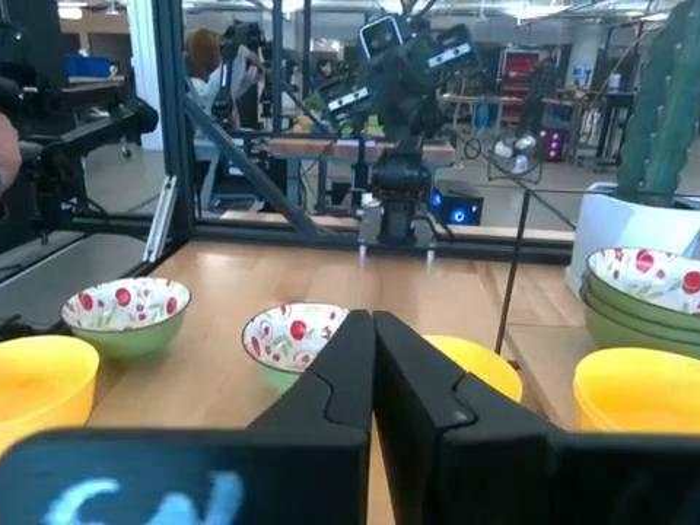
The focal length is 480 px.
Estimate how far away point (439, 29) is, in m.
0.545
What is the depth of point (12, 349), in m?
0.447
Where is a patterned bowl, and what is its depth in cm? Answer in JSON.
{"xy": [124, 314], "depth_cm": 57.7}
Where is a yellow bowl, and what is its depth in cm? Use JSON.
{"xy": [10, 393], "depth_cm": 43.4}
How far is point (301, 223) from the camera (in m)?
0.906
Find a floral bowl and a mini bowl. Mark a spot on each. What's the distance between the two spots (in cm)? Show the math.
Floral bowl: pixel (674, 290), depth ≈ 43.4 cm
Mini bowl: pixel (477, 359), depth ≈ 43.3 cm
Gap in the image plane ≈ 19.2 cm
Depth gap = 43.4 - 43.3 = 0.1 cm
Straight-line distance = sqrt(gap in the image plane^2 + depth gap^2) = sqrt(19.2^2 + 0.1^2) = 19.2 cm
